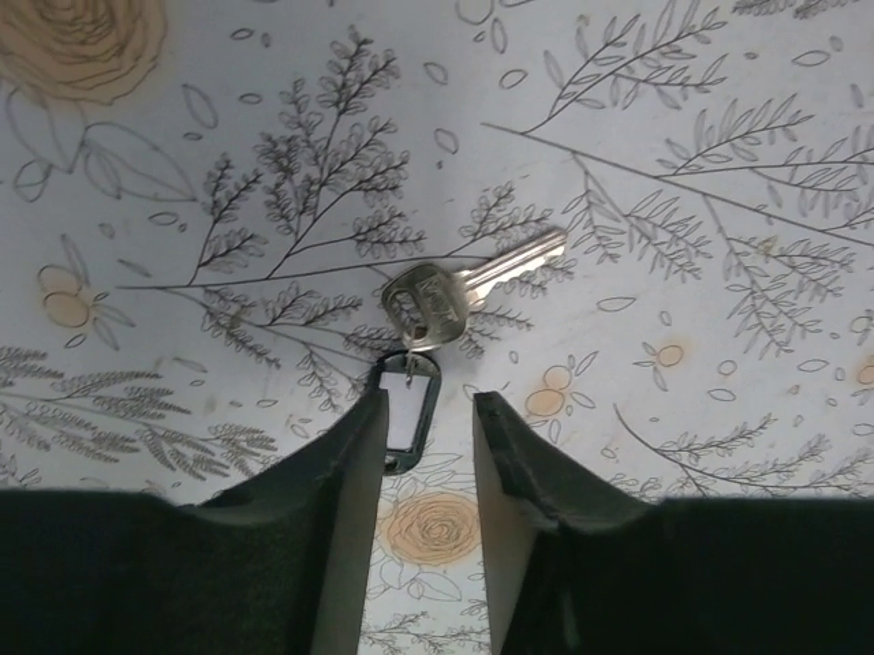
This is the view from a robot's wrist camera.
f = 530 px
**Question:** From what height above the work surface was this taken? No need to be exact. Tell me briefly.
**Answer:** The camera is at 13 centimetres.

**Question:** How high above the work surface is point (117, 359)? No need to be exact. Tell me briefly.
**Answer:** Its height is 0 centimetres.

